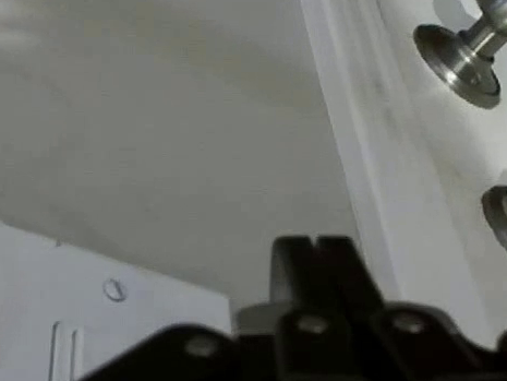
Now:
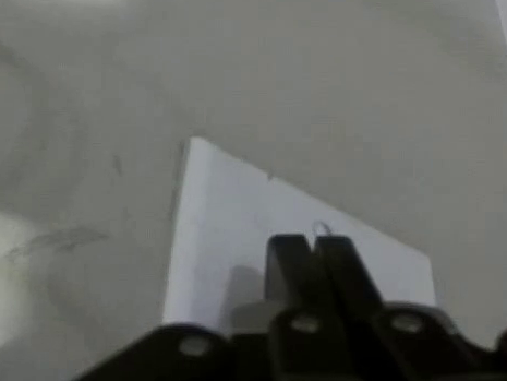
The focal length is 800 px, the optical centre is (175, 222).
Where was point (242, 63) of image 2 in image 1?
[30, 132]
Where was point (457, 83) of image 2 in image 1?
[262, 118]
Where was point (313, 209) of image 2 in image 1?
[101, 266]
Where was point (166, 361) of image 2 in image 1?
on the gripper
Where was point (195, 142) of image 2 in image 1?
out of view
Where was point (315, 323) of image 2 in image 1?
on the gripper
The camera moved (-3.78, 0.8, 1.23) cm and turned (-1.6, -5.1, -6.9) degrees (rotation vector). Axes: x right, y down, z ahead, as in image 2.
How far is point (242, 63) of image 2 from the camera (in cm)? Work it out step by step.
Same point in image 1: (30, 132)
Lens distortion: small
Corrected for the turn = (30, 132) rotated by (1.6, 5.1, 6.9) degrees = (115, 98)
Parallax in x = 115 − 242 = -127 px
Pixels from centre = 115 − 175 = -60 px
Depth = (focal length × move right − pixels from centre × move ahead) / parallax = (800 × (-3.78) − (-60) × 1.23) / (-127) = (-3024 − (-73.8)) / (-127) = -2950.2 / (-127) = 23.2 cm
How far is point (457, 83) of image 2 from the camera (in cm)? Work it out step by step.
Same point in image 1: (262, 118)
Lens distortion: small
Corrected for the turn = (262, 118) rotated by (1.6, 5.1, 6.9) degrees = (349, 109)
Parallax in x = 349 − 457 = -108 px
Pixels from centre = 349 − 175 = 174 px
Depth = (focal length × move right − pixels from centre × move ahead) / parallax = (800 × (-3.78) − 174 × 1.23) / (-108) = (-3024 − 214.02) / (-108) = -3238.02 / (-108) = 30.0 cm
